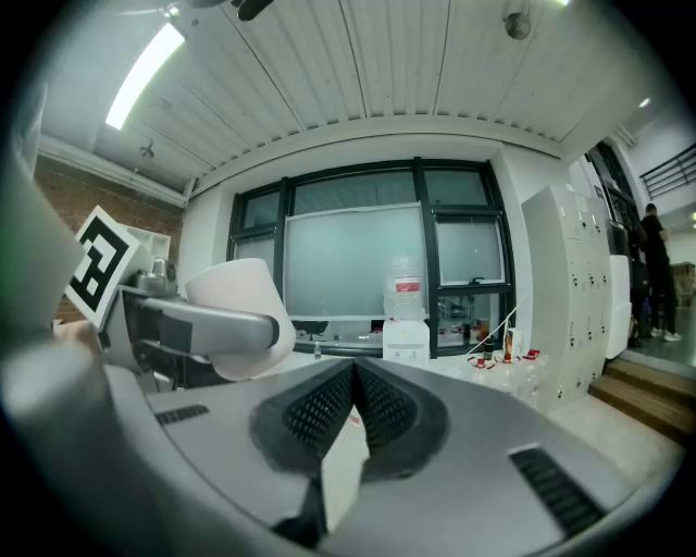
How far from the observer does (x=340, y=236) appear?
69.69 inches

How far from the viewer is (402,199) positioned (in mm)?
1746

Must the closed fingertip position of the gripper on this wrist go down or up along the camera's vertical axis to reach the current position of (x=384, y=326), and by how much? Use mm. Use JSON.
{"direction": "down", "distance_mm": 274}

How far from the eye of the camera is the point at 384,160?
1.680 meters

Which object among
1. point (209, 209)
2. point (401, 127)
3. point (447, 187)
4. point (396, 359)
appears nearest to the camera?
point (396, 359)

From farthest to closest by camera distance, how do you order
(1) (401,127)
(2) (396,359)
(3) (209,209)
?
(3) (209,209), (1) (401,127), (2) (396,359)

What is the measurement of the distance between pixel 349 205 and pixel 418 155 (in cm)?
99.7

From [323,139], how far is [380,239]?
1.275m

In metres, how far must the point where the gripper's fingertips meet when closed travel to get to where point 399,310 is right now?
1.001

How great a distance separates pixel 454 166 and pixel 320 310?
2.323 metres

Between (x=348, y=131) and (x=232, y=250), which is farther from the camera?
(x=232, y=250)

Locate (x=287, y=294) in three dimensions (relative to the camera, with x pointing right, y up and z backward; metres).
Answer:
(-0.760, -0.200, -1.871)

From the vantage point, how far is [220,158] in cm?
162.1

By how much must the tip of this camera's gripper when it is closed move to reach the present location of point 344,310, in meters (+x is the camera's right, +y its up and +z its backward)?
(-0.073, -0.298, -1.613)

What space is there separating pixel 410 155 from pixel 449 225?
0.922 metres

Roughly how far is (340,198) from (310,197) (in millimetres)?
420

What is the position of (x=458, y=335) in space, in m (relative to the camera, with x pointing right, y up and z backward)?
(1.240, -0.678, -1.666)

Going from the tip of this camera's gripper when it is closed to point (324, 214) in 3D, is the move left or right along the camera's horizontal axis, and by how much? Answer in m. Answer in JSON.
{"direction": "left", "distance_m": 0.308}

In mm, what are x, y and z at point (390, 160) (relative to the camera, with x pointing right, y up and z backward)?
(460, 1378, -1675)

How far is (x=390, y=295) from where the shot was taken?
1070 mm

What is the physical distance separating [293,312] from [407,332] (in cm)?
135.4

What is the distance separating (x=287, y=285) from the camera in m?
1.877

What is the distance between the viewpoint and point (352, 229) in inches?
68.82

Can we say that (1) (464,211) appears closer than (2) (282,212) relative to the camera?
Yes

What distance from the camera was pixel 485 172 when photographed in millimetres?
1478

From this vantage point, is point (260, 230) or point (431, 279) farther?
point (260, 230)

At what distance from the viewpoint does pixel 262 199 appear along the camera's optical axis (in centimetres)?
212.4
